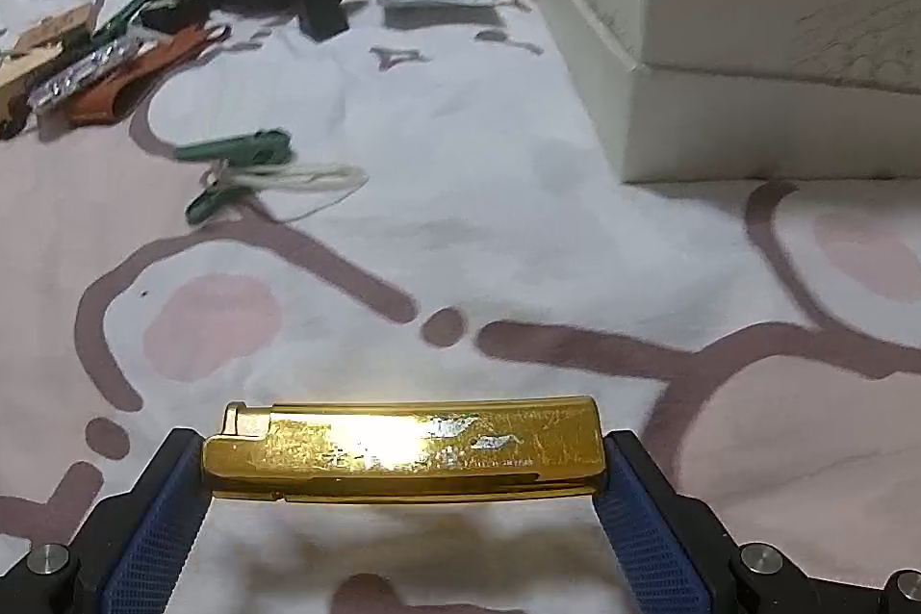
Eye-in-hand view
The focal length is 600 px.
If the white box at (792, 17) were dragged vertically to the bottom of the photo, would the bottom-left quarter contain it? No.
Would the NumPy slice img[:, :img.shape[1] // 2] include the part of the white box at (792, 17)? No.
